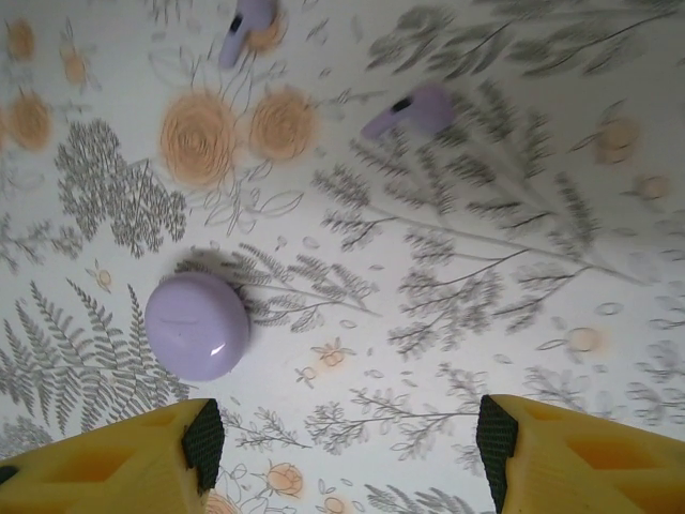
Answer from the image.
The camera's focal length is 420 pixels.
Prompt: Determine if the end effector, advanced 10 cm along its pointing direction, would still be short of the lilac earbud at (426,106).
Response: No.

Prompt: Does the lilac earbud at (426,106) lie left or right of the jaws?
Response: Right.

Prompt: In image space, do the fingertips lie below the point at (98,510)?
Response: No.

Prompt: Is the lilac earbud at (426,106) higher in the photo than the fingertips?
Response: Yes.

